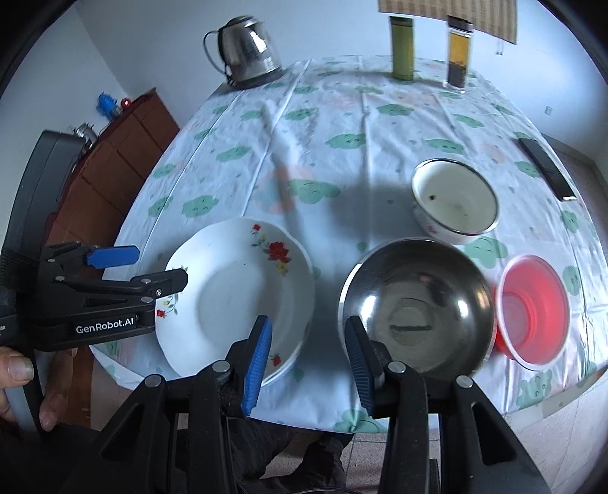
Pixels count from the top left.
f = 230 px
distance from the surface at (125, 135) to the surface at (345, 262)? The actual distance between the surface at (125, 135) and the surface at (345, 262) is close to 229.0 cm.
distance from the surface at (150, 101) to the surface at (470, 323)? The actual distance between the surface at (150, 101) and the surface at (470, 323) is close to 272.5 cm.
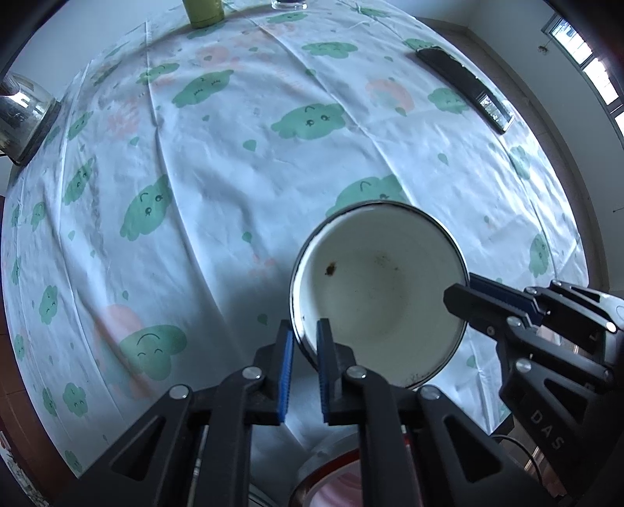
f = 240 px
distance from the surface at (267, 307) to the surface at (462, 217)? The actual distance between the surface at (267, 307) and the surface at (462, 217) is close to 18.2 cm.
distance from the surface at (162, 156) to the surface at (198, 280)? The actual distance between the surface at (162, 156) and the surface at (198, 280) is close to 12.7 cm.
